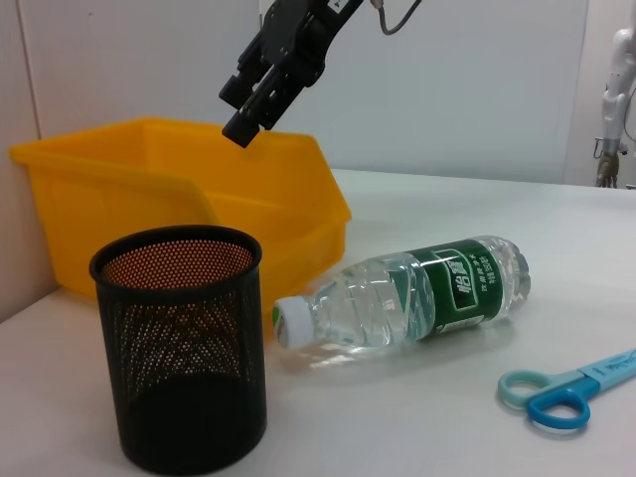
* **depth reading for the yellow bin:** 415 millimeters.
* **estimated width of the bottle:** 59 millimeters.
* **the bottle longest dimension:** 179 millimeters.
